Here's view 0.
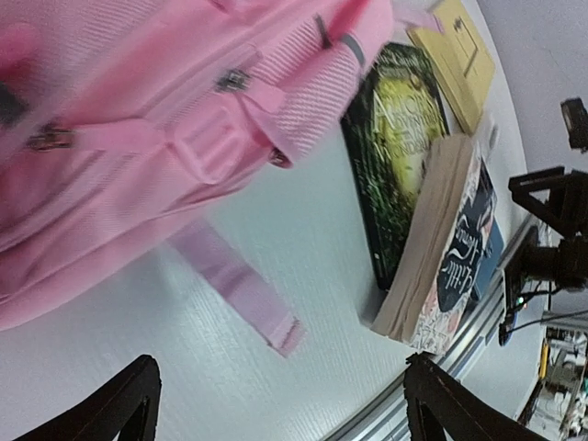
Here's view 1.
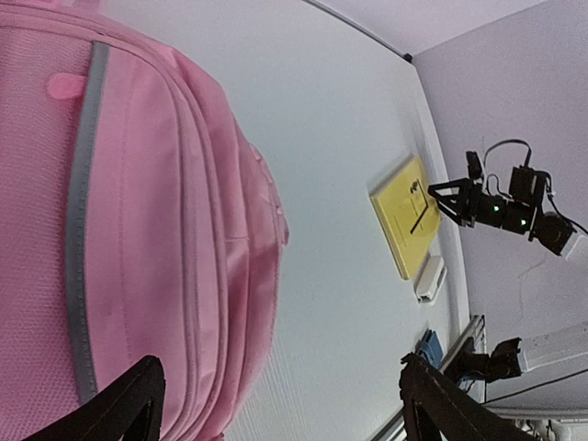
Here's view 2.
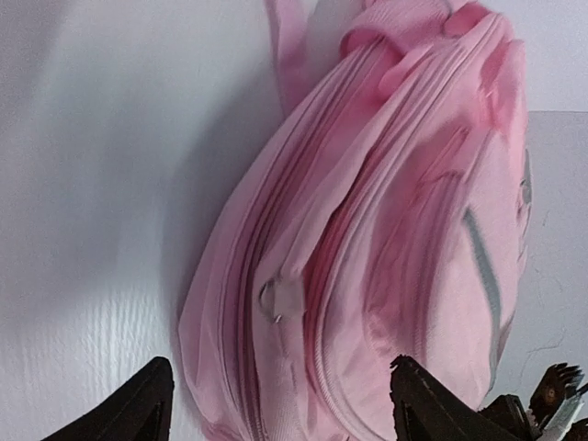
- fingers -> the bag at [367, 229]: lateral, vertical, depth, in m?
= 0.033 to the right, then 0.027 up, then 0.050 forward
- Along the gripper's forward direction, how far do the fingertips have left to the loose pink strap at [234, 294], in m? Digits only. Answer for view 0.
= 0.087
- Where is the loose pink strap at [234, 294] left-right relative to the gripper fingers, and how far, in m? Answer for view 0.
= 0.033 to the left
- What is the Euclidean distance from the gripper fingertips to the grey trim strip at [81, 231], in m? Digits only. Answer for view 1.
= 0.114
